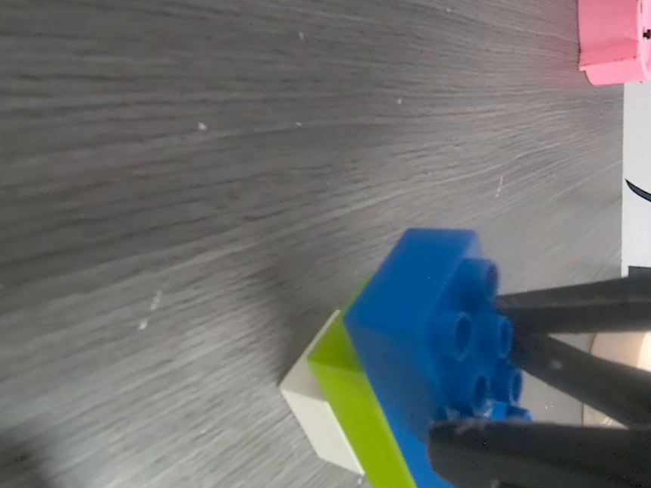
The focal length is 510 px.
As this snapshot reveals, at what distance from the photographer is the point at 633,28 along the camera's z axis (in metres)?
0.34

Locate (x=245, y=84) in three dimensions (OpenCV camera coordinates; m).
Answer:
(-0.020, -0.038, 0.132)

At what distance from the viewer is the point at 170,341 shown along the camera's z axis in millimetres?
118

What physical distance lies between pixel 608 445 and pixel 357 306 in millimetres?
50

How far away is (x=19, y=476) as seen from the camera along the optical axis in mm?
95

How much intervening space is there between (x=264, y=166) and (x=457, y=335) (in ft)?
0.22

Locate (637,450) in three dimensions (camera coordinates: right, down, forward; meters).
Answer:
(0.049, 0.031, 0.077)

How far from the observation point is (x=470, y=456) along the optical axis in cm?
9.2

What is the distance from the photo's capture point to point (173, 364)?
119 mm

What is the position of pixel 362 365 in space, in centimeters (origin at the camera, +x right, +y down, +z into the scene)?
(0.9, 2.6, 11.6)

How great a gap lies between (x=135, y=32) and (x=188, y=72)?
1.4 cm

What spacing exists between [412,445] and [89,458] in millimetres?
70

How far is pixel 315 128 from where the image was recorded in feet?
0.50

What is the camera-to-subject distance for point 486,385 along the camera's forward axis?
104mm

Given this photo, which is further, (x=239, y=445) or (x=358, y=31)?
(x=358, y=31)

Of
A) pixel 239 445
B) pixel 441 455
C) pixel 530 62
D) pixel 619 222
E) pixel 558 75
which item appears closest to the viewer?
pixel 441 455

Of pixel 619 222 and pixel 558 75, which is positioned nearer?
pixel 558 75

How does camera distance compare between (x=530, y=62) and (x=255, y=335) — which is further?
(x=530, y=62)

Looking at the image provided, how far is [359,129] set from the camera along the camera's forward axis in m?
0.17

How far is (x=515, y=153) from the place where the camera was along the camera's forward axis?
0.28 meters

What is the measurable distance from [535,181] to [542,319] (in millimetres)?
222

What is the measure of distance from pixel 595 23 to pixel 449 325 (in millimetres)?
350

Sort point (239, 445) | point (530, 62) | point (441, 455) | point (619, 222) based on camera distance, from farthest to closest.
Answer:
point (619, 222) → point (530, 62) → point (239, 445) → point (441, 455)
